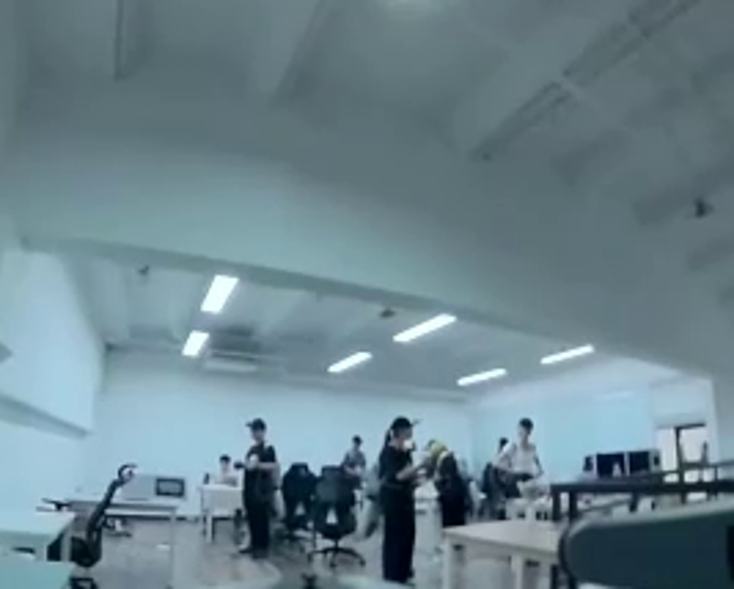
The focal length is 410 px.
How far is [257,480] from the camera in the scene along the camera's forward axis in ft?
14.511

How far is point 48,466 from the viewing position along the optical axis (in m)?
3.018

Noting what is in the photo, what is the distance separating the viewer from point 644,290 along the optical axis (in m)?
4.088

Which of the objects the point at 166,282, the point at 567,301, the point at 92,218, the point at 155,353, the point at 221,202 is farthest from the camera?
the point at 155,353

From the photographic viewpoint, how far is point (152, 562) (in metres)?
3.388

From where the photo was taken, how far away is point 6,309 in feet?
4.642

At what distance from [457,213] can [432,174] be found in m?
0.312

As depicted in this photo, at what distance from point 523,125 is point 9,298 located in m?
3.242

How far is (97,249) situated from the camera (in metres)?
1.740

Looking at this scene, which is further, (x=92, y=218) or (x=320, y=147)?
(x=320, y=147)

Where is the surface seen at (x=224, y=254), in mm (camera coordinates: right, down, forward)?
(-693, -210, 1970)

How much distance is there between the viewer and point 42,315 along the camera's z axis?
8.402ft

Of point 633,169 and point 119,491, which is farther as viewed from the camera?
point 633,169

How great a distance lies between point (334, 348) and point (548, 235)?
2.871m

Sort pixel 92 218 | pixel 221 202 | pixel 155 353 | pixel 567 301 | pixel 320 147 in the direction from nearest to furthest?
pixel 92 218
pixel 221 202
pixel 320 147
pixel 567 301
pixel 155 353

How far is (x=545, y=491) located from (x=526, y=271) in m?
1.680

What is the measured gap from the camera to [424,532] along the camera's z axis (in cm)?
454.6

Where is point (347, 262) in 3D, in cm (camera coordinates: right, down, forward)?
(-10.4, -17.8, 232.2)

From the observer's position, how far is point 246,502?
171.58 inches

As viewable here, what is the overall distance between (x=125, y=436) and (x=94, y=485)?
0.727 meters

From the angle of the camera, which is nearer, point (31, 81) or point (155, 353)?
point (31, 81)

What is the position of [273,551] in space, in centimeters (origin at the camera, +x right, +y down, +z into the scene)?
(-104.8, 303.8, 420.4)

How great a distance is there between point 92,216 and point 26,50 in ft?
3.238
